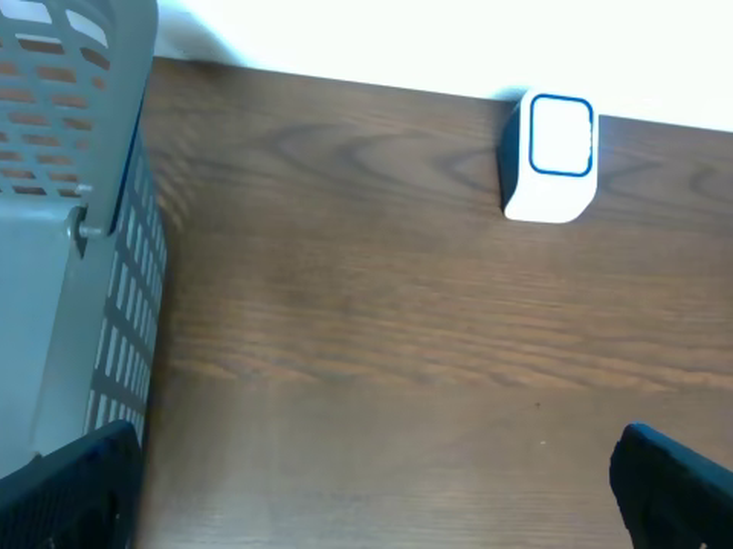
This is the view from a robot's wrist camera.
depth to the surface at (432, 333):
49.7 cm.
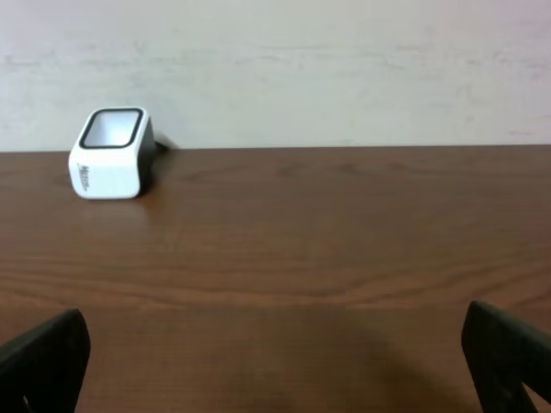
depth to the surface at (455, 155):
56.7 cm.
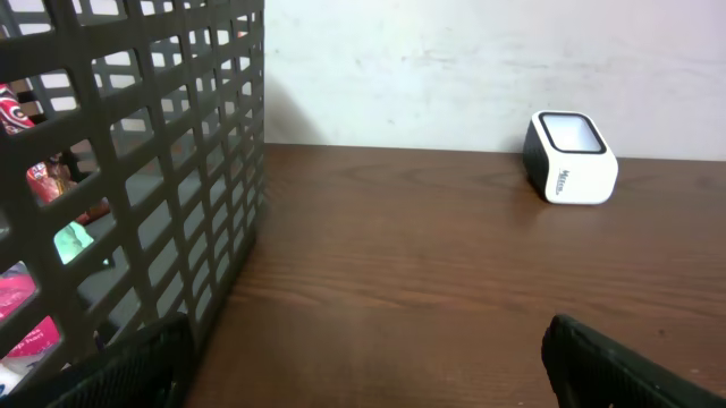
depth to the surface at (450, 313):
31.3 cm.
